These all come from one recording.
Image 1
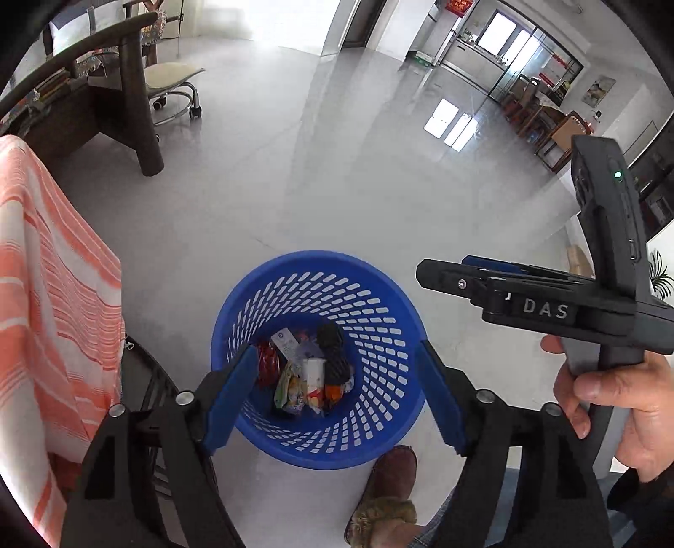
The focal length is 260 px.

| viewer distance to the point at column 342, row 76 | 50.1 in |
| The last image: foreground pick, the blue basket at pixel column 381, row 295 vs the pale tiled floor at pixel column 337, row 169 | the blue basket |
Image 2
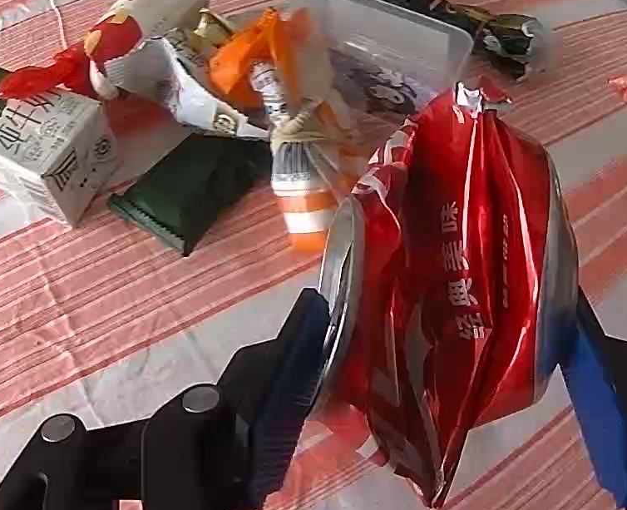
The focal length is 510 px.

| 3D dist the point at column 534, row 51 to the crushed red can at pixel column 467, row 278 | 8.6 in |
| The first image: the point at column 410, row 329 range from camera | 12.9 in |
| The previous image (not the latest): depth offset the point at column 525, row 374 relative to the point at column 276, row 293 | 12.0 in |
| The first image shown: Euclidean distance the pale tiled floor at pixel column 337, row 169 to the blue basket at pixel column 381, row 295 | 23.4 in |
